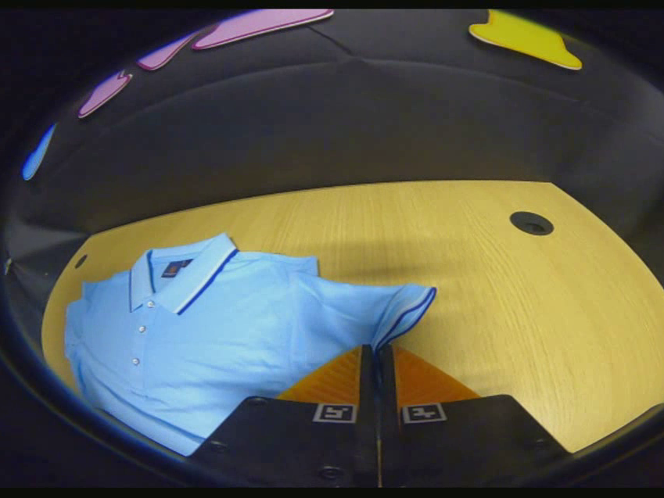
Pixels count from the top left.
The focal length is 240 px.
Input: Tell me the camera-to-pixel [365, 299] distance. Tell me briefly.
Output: Estimated at 180 millimetres.
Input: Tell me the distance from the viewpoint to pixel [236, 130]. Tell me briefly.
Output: It's about 269 millimetres away.
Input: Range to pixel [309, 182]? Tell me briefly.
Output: Depth: 364 millimetres.
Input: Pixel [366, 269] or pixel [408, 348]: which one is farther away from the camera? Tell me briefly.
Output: Pixel [366, 269] is the farther one.
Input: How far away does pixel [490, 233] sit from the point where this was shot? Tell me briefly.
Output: It's 221 millimetres away.
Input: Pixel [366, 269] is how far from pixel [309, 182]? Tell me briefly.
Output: Estimated: 214 millimetres.
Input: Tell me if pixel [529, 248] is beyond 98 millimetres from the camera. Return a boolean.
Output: true
